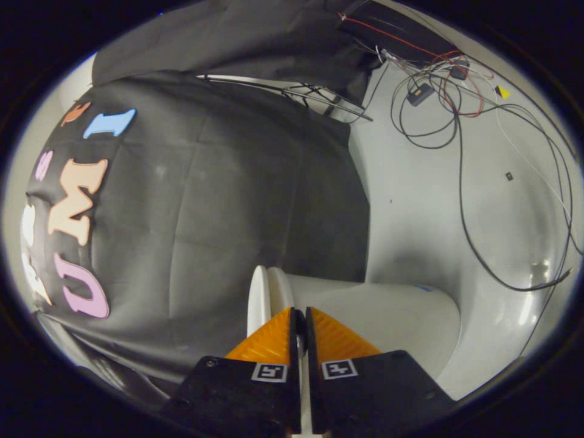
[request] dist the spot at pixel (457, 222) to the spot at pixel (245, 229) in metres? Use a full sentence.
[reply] The straight-line distance between the spot at pixel (457, 222) and the spot at pixel (245, 229) is 0.505 metres.
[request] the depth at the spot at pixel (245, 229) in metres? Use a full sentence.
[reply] Relative to the camera, the spot at pixel (245, 229) sits at a depth of 0.545 metres.
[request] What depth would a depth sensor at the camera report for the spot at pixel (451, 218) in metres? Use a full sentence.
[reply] The camera sees the spot at pixel (451, 218) at a depth of 0.238 metres.
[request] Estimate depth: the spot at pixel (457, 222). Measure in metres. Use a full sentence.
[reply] The camera sees the spot at pixel (457, 222) at a depth of 0.224 metres.
